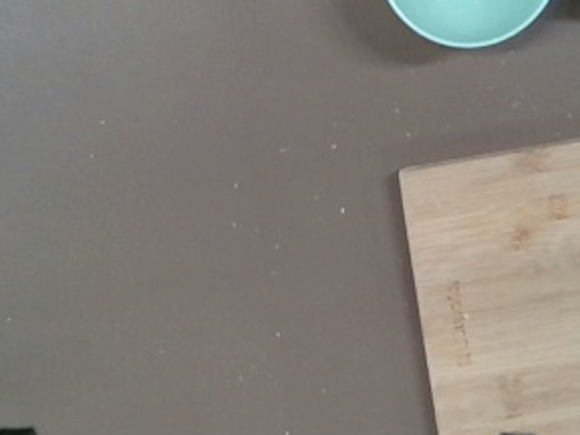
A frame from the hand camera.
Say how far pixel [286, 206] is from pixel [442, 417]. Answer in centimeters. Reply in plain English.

Around 20.1 centimetres, point to point.

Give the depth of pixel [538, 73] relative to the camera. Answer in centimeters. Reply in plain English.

Somewhere near 54.8 centimetres.

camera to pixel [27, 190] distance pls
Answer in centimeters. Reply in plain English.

I'd say 58.3 centimetres.

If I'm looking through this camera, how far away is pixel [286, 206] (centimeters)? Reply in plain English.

Estimated at 57.8 centimetres.

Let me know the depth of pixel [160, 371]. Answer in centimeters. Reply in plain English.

Pixel [160, 371] sits about 61.4 centimetres away.

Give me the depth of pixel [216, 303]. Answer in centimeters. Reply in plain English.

Somewhere near 59.9 centimetres.

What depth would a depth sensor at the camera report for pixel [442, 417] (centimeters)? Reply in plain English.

Depth: 59.9 centimetres.

